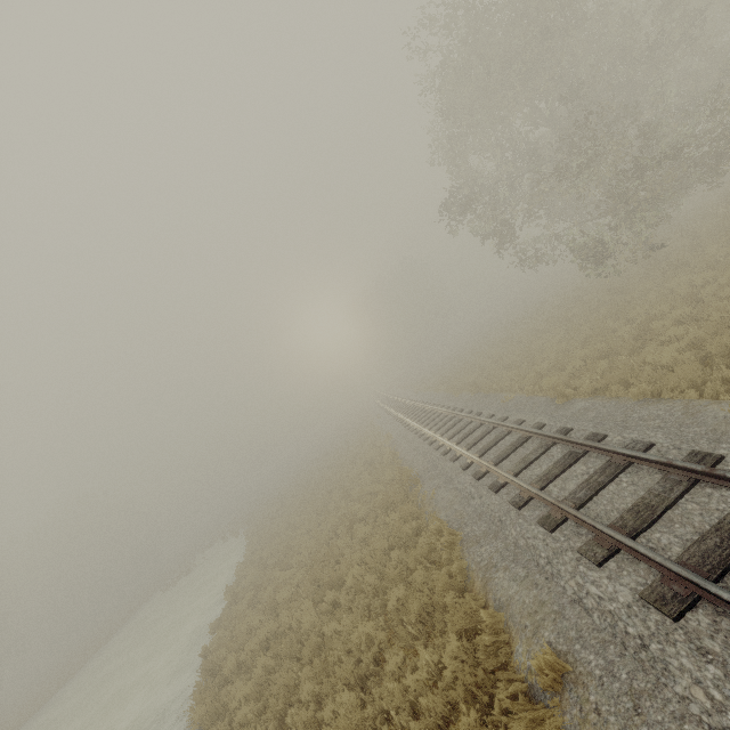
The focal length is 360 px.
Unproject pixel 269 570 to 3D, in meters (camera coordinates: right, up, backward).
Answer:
(-4.62, -9.99, -17.72)

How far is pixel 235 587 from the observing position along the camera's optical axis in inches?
725

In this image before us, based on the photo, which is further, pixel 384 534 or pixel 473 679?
pixel 384 534

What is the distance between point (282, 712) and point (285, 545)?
11198mm

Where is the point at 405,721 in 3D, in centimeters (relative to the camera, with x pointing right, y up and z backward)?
(64, -564, -578)

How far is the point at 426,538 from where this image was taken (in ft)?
32.4

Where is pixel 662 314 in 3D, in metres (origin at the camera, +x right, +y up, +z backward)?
(10.11, 1.73, -12.41)

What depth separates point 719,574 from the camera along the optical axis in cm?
404

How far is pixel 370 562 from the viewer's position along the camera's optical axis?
10414 mm

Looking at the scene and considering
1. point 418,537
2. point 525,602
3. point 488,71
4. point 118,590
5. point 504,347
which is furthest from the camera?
point 118,590

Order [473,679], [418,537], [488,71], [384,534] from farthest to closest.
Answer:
[488,71]
[384,534]
[418,537]
[473,679]

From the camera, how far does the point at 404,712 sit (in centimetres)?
609

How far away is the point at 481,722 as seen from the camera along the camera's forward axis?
4719mm

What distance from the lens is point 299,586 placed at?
1378cm

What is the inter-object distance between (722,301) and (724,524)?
9.38 metres

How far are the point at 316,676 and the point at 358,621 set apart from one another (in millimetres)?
1354

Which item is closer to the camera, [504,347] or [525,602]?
[525,602]

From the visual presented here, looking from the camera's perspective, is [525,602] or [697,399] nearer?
[525,602]
